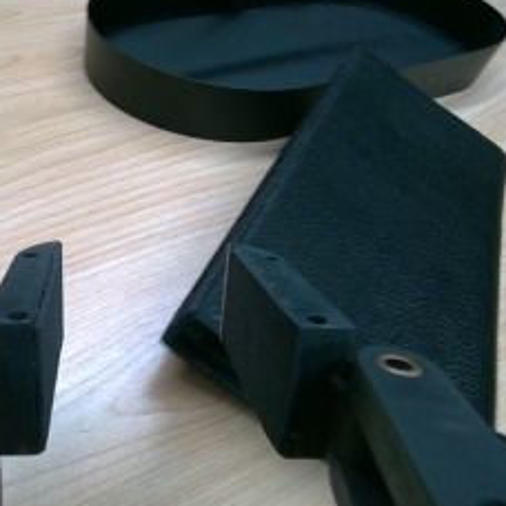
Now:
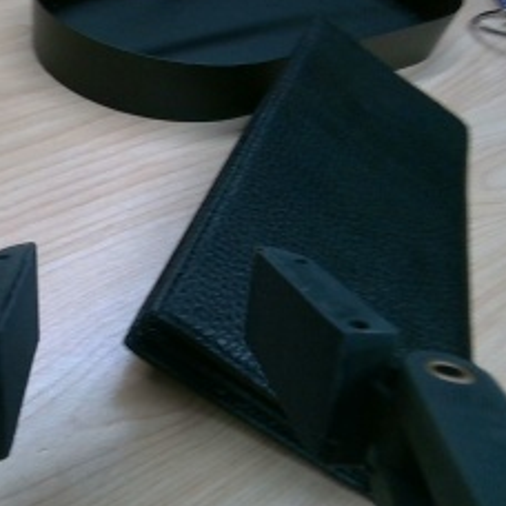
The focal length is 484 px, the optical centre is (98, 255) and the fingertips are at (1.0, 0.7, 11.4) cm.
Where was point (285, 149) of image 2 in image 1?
[319, 171]
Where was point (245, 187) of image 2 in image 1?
[279, 204]
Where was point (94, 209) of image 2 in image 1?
[137, 219]
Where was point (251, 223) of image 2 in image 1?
[284, 237]
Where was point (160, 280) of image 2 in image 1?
[196, 286]
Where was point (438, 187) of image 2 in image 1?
[470, 212]
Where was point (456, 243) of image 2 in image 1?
[485, 266]
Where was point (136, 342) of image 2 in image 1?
[173, 340]
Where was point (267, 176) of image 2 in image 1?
[301, 195]
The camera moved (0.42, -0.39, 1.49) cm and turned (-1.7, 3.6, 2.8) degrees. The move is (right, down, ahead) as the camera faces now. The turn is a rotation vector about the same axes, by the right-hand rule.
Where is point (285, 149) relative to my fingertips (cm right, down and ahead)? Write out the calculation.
Same point in image 1: (319, 171)
Lens distortion: small
With the camera's turn undone = (319, 171) rotated by (1.7, -3.6, -2.8) degrees = (280, 149)
Shift in x = 280 − 285 = -5 px, too small to triangulate
Estimated depth ≈ 17.7 cm
Right of the camera = (x − centre x) × depth ÷ focal length = (285 − 98) × 17.7 ÷ 484 = 6.8 cm
Down from the camera = (y − centre y) × depth ÷ focal length = (149 − 255) × 17.7 ÷ 484 = -3.9 cm
Offset = (right, down, depth) − fingertips = (6.8, -3.9, 17.7) − (1.0, 0.7, 11.4) = (5.8, -4.6, 6.3) cm
If I closed now, would that point be between the fingertips? no
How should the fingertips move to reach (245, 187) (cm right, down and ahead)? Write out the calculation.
Same point in image 1: (279, 204)
Lens distortion: small
With the camera's turn undone = (279, 204) rotated by (1.7, -3.6, -2.8) degrees = (243, 183)
Shift in y = 183 − 187 = -4 px, too small to triangulate
Estimated depth ≈ 16.2 cm
Right of the camera = (x − centre x) × depth ÷ focal length = (245 − 98) × 16.2 ÷ 484 = 4.9 cm
Down from the camera = (y − centre y) × depth ÷ focal length = (187 − 255) × 16.2 ÷ 484 = -2.3 cm
Offset = (right, down, depth) − fingertips = (4.9, -2.3, 16.2) − (1.0, 0.7, 11.4) = (3.9, -3.0, 4.8) cm
If I closed now, would that point be between the fingertips? no
